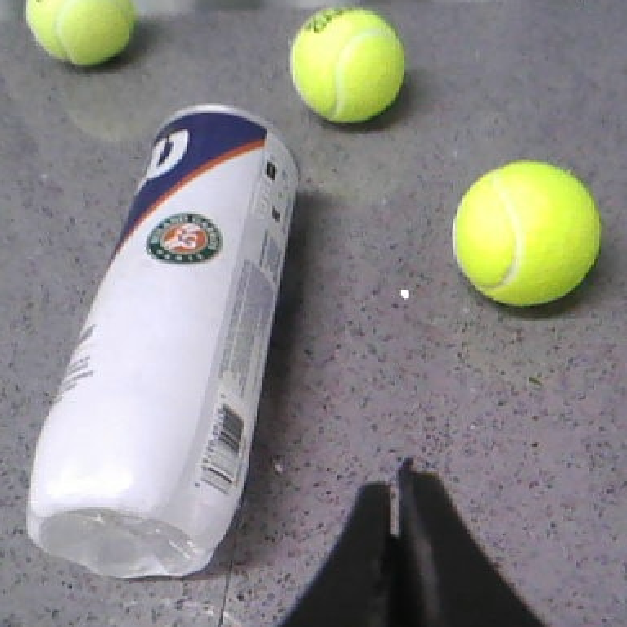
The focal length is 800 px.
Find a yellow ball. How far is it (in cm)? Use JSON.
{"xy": [81, 13], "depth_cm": 52.7}
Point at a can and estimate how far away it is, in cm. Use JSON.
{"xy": [141, 451], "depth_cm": 26.9}
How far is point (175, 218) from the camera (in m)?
0.34
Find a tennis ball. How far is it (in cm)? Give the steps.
Pixel: (527, 218)
Edges: (454, 233), (599, 233)
Size in the image = 599 - 454 = 145 px
Physical size ≈ 6.5 cm
Depth = focal length · physical size / size in the image = 800 · 6.5 / 145 = 35.9 cm
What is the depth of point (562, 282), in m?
0.36
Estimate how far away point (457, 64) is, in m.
0.55
